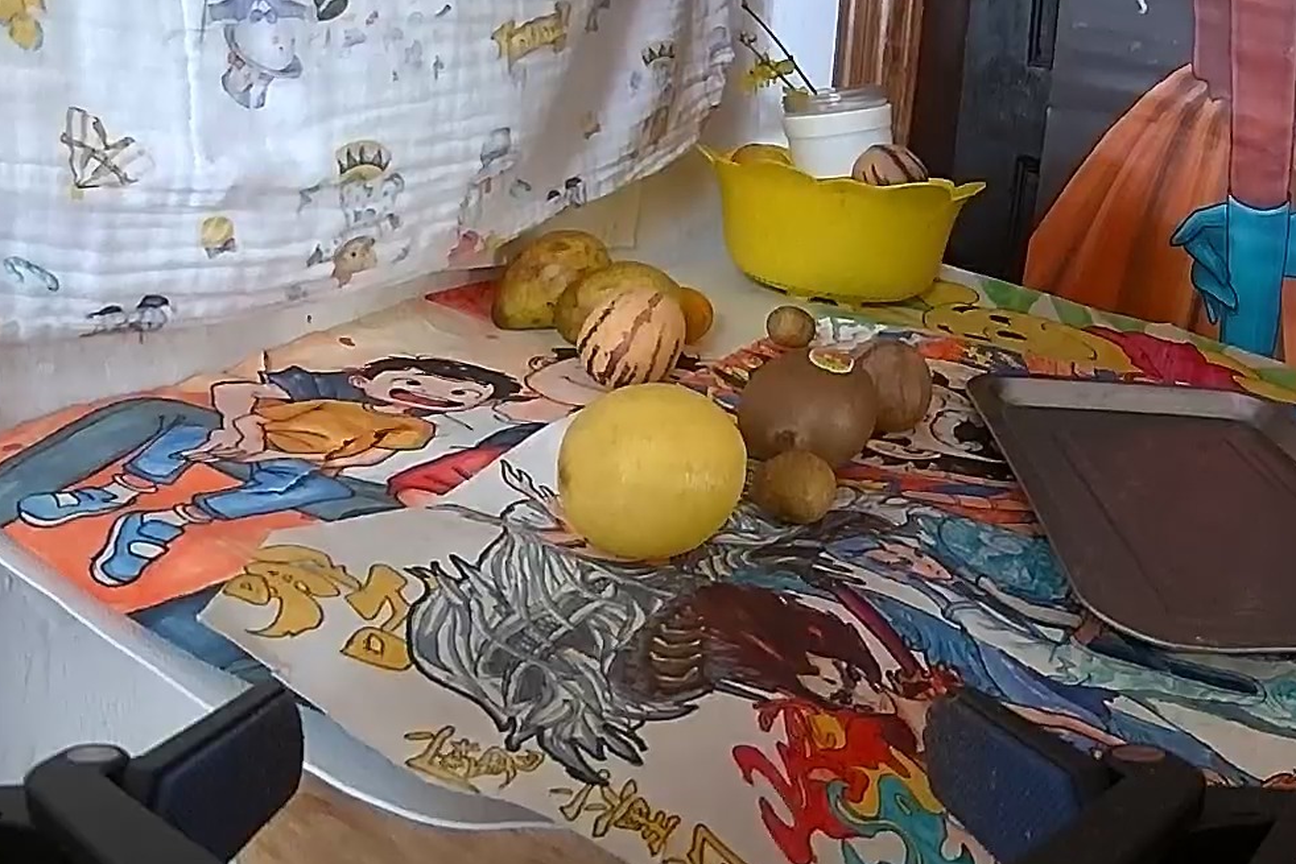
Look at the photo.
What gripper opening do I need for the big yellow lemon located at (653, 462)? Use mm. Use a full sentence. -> The width across the big yellow lemon located at (653, 462) works out to 59mm.
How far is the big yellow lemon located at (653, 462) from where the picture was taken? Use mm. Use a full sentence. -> In camera coordinates, the big yellow lemon located at (653, 462) has a depth of 298mm.
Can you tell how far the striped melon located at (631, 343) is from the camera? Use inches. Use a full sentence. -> In this image, the depth of the striped melon located at (631, 343) is roughly 18.1in.
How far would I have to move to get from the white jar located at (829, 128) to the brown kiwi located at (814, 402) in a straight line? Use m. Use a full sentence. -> Going straight from the white jar located at (829, 128) to the brown kiwi located at (814, 402) covers 0.369m.
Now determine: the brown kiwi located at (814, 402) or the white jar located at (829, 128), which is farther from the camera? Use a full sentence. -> Checking the brown kiwi located at (814, 402) against the white jar located at (829, 128), the farther from the camera turns out to be the white jar.
